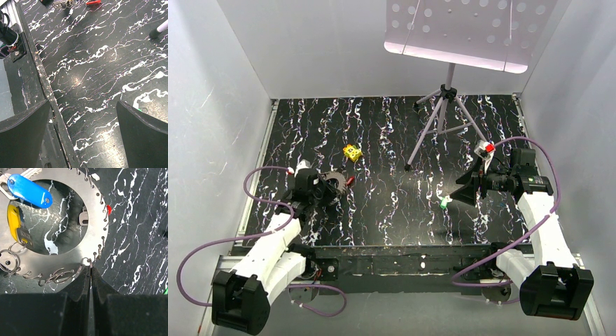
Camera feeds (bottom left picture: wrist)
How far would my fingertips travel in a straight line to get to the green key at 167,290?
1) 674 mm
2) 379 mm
2
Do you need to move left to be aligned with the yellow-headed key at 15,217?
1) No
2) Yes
2
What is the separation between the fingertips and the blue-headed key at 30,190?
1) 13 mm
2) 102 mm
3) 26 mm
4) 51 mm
2
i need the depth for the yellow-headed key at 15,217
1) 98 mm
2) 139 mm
2
